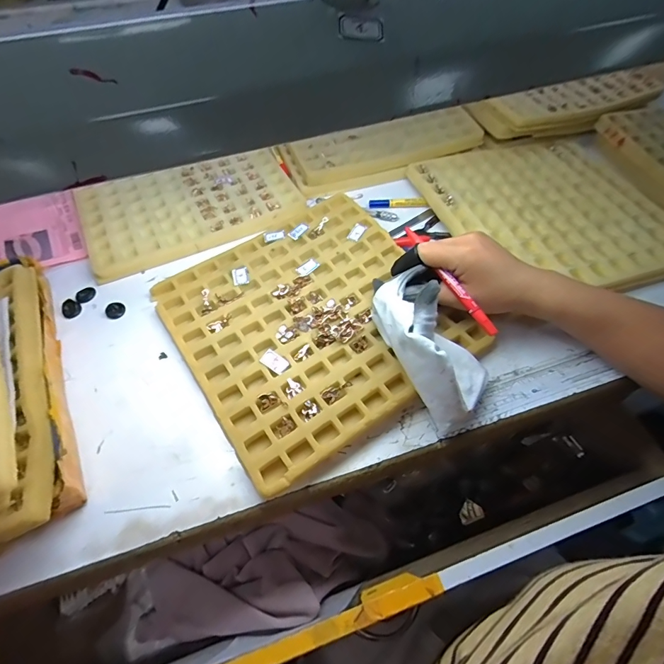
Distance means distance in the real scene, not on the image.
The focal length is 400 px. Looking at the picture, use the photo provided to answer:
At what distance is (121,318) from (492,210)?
1.431ft

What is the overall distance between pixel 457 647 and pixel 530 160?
57.2 centimetres

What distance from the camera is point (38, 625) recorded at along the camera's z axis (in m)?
0.377

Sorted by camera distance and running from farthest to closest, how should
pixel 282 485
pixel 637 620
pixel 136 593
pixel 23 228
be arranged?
pixel 23 228, pixel 136 593, pixel 282 485, pixel 637 620

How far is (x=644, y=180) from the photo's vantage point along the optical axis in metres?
0.506

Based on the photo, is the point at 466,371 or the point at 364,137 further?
the point at 364,137

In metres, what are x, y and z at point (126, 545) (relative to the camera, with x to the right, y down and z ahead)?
(-0.151, 0.157, 0.292)

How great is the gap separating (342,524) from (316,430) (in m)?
0.137

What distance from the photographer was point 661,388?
0.339 m

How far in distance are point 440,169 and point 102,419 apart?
0.483 m

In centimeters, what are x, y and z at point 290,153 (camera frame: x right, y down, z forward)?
(-5.8, -25.1, 55.8)

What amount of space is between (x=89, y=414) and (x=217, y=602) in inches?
7.81

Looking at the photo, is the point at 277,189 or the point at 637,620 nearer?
the point at 637,620

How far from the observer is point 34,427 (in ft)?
0.978

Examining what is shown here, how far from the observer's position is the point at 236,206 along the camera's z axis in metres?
0.496

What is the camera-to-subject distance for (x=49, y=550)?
11.45 inches

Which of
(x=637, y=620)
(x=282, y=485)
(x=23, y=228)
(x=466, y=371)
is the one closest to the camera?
(x=637, y=620)

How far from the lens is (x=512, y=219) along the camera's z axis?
468mm

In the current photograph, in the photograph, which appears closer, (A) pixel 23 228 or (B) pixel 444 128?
(A) pixel 23 228

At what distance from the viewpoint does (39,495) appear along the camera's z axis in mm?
264

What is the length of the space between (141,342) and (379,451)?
0.840 feet

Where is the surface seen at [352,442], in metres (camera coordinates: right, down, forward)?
(0.017, 0.091, 0.328)

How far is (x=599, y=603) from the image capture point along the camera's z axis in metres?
0.212
